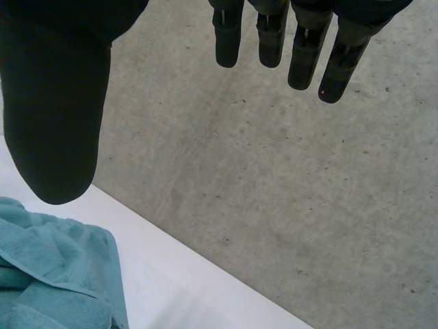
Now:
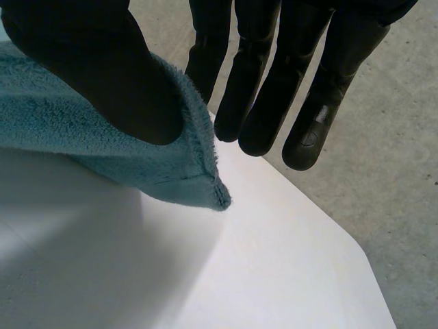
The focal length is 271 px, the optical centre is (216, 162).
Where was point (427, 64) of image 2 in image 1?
[366, 193]
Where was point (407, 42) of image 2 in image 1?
[345, 178]
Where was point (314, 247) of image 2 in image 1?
out of view
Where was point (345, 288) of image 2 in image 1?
out of view
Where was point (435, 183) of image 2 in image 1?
[411, 291]
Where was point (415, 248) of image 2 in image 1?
out of view
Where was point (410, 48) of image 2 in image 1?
[349, 183]
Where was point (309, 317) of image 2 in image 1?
out of view
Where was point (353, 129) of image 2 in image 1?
[325, 253]
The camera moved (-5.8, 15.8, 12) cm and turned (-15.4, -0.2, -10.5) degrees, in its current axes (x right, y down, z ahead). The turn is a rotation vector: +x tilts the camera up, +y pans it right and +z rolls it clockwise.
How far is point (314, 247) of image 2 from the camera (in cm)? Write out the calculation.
Match in image 1: out of view, so can't triangulate
Depth ≈ 42.8 cm
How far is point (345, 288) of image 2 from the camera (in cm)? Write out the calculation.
Match in image 1: out of view, so can't triangulate
Depth ≈ 38.5 cm
